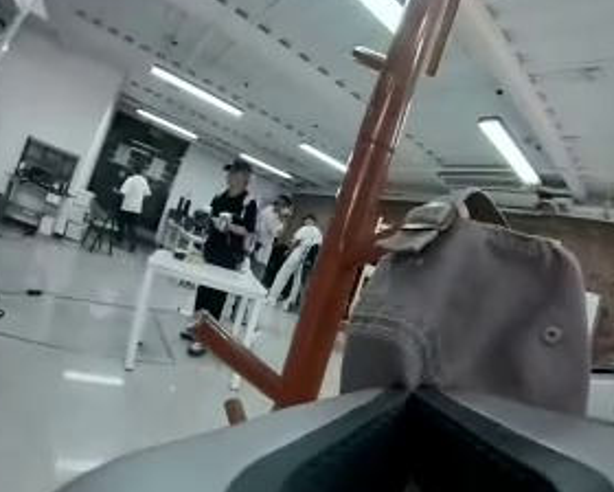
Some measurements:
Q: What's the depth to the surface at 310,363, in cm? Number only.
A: 24.8
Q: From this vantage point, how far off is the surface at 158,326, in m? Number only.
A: 3.158
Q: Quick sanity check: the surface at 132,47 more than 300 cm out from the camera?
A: Yes
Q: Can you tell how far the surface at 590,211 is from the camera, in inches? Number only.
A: 110.6
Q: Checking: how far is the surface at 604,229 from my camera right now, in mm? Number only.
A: 2789
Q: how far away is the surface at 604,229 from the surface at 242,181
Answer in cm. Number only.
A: 392.6
